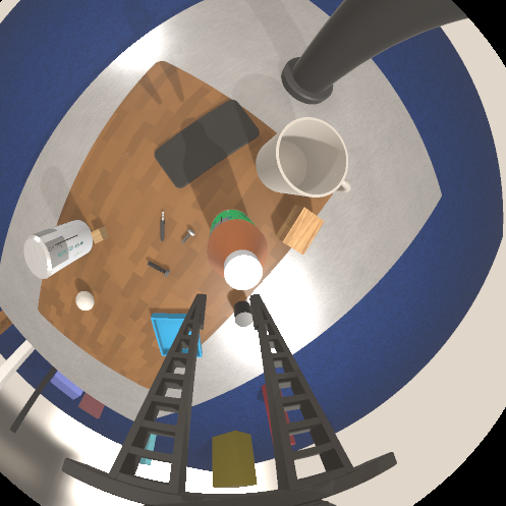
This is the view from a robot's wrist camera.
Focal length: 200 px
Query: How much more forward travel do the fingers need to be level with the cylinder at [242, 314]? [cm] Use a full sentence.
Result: The forward distance from the fingertips along the gripper's pointing direction to the cylinder at [242, 314] is 15.2 cm.
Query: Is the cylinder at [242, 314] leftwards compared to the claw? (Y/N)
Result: N
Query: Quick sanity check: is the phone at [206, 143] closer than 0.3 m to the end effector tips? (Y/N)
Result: Y
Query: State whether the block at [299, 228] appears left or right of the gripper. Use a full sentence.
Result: To grasp the block at [299, 228], the jaws have to slide right.
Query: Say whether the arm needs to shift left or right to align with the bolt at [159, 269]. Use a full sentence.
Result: Relative to my fingers, the bolt at [159, 269] is on my left.
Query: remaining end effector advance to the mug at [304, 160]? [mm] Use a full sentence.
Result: For the fingertips to be even with the mug at [304, 160], the arm must advance 221 mm.
